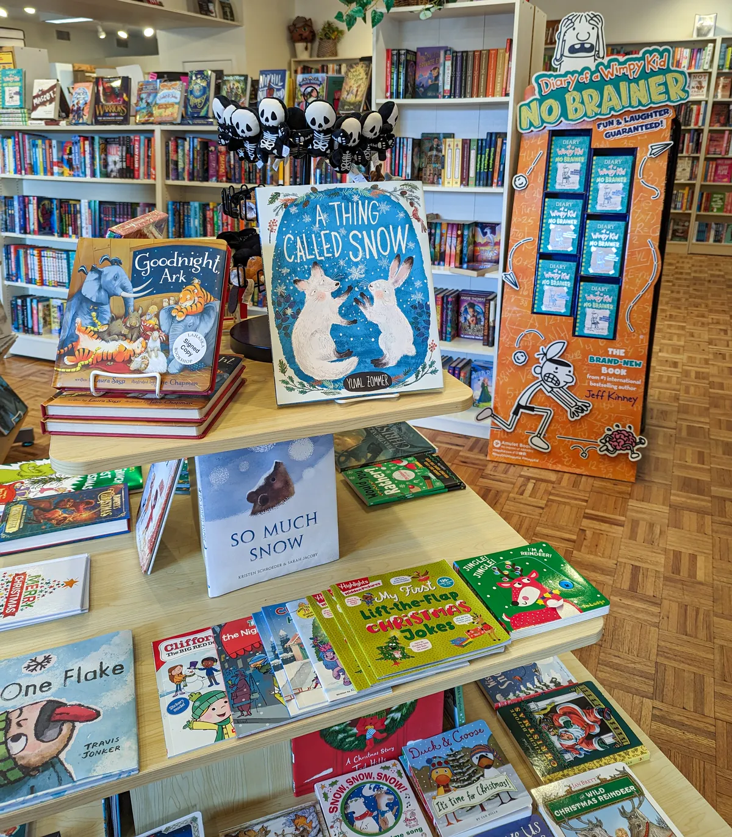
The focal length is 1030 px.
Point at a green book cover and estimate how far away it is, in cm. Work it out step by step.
Location: (416, 619)
Edge pixels: (341, 609), (507, 633)
Apparent span = √((507 − 341)² + (633 − 609)²) = 168 px
Actual span ≈ 22.0 cm
Depth = focal length × actual span / apparent span = 1030 × 22.0 / 168 = 134.9 cm
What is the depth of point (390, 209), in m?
1.366
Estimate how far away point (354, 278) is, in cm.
135.7
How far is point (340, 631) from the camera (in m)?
1.332
